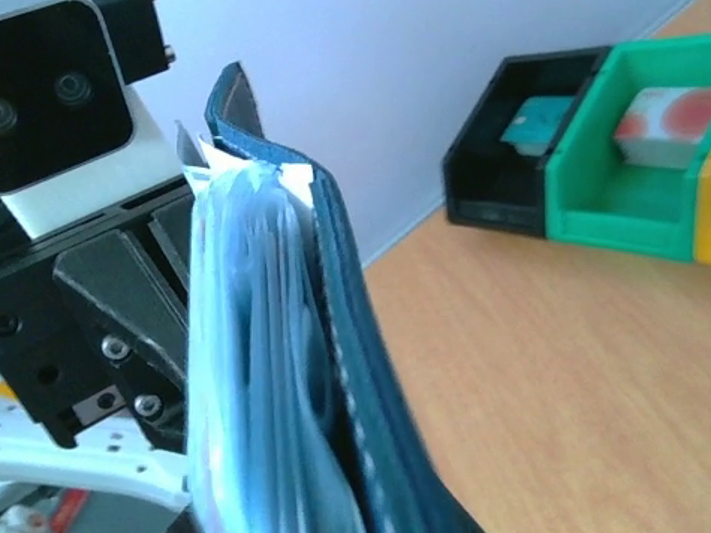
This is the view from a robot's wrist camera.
I'm wondering how far the point at (526, 258) is from the point at (644, 21). I need it in centimeters.
Answer:
about 35.4 centimeters
I'm trying to tell which is farther from the camera, the point at (383, 276) or the point at (660, 419).
Answer:
the point at (383, 276)
Work out how far the point at (298, 190) is from the camera's viewpoint. I need it in centimeters.
Answer:
about 7.7 centimeters
Which is nearer in depth, the point at (526, 258) or the point at (644, 21)?
Answer:
the point at (526, 258)
So how far is the point at (660, 419) from the point at (383, 276) in centimeters?
Answer:
about 33.2 centimeters
